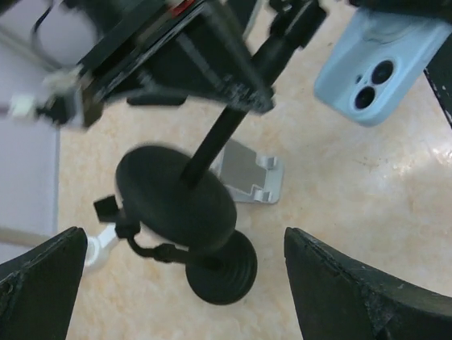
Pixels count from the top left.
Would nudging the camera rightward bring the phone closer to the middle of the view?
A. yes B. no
A
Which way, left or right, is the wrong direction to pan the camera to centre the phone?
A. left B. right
A
